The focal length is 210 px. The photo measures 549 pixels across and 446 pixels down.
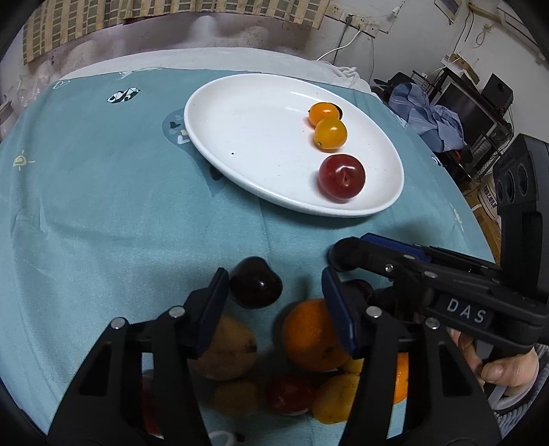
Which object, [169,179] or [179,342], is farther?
[169,179]

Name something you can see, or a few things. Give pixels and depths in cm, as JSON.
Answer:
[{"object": "dark cherry", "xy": [255, 287], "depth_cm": 11.5}, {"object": "white oval plate", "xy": [247, 113], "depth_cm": 23.4}, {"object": "red plum", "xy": [342, 176], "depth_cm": 16.2}, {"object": "teal printed tablecloth", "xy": [102, 191], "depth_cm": 13.7}, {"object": "pear", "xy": [230, 349], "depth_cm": 9.1}]

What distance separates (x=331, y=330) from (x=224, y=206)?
0.117 meters

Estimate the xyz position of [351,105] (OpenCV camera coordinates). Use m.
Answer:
(0.119, -0.173, 0.276)

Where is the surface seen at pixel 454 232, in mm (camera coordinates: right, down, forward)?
(239, 19, 202)

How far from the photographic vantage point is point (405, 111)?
0.781 meters

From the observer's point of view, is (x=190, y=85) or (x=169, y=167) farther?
(x=190, y=85)

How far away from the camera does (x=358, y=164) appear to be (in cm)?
16.4

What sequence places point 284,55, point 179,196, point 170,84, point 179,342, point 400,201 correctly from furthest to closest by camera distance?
point 284,55 → point 170,84 → point 400,201 → point 179,196 → point 179,342

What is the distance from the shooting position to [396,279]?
0.098m

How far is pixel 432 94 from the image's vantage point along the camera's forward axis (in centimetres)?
93.7

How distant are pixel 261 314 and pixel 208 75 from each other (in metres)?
0.358

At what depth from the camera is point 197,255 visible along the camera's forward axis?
13.5 cm

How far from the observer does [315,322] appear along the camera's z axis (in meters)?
0.099

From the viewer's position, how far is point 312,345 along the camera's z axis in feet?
0.307

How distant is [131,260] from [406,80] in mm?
1269

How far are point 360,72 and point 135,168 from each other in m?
1.281

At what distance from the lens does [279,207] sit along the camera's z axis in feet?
0.569
